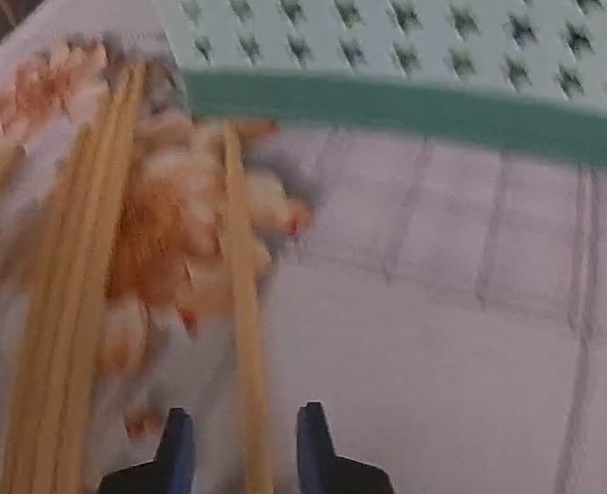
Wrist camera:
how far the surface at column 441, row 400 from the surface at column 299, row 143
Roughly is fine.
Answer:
11 cm
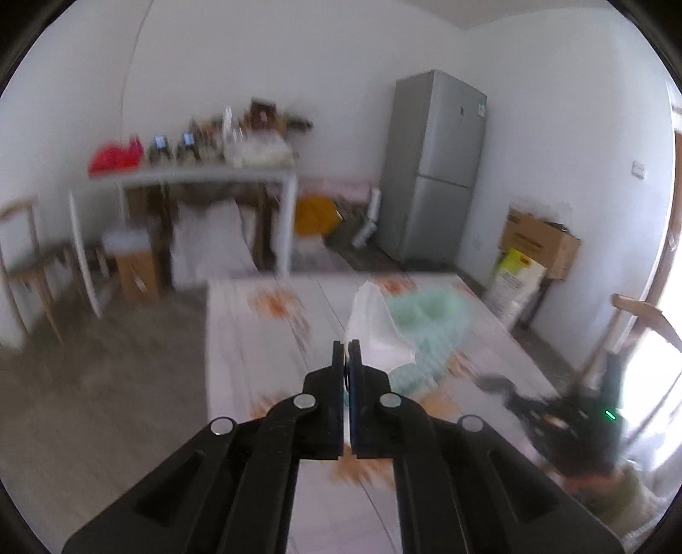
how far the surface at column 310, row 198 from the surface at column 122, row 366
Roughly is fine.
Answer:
150 cm
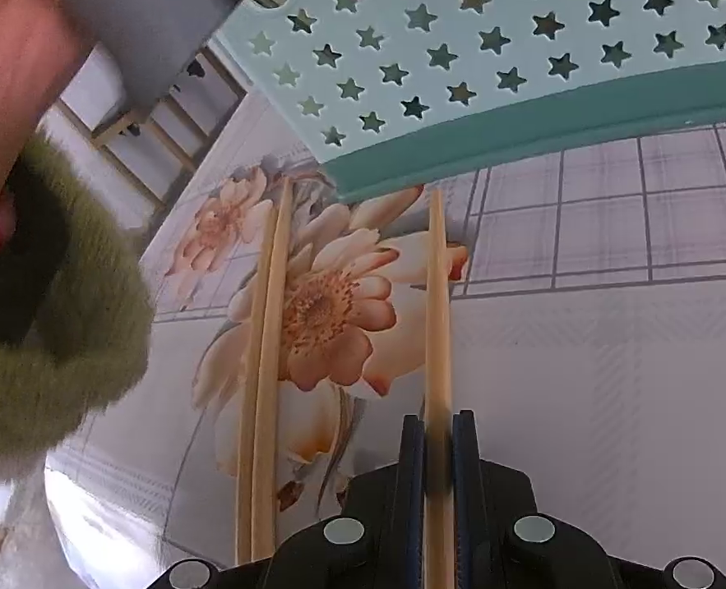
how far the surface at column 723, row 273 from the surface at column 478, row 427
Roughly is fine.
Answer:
8 cm
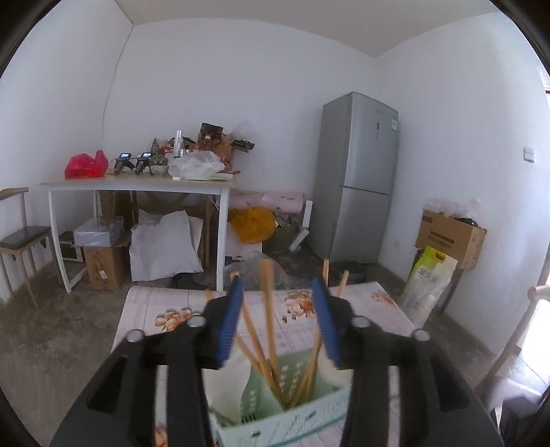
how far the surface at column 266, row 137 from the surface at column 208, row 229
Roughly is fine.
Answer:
104 cm
